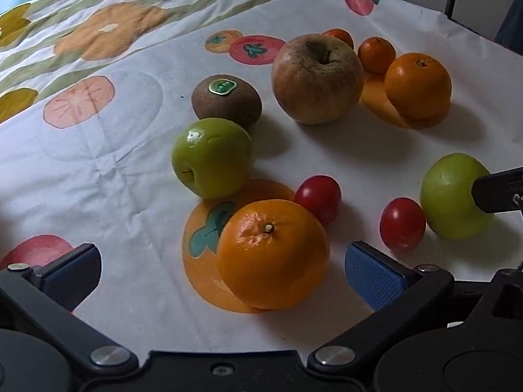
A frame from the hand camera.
Sweeping your gaze up the frame from its lower edge, which would you notice first, the green apple at (210, 159) or the orange at (273, 247)?
A) the orange
B) the green apple

A

Reading the image from its top edge downward, does the green apple at (210, 159) come before the orange at (273, 247)?
A) yes
B) no

A

Suppose a robot labels objects in order along a horizontal pass, and the small red fruit at (319, 194) gets an earlier label than the green apple at (210, 159). Did it start at the left or right?
A) left
B) right

B

If the camera were centred on the green apple at (210, 159) and should pan to centre the small red fruit at (319, 194), which pan direction would be an error, right or left?
A) left
B) right

A

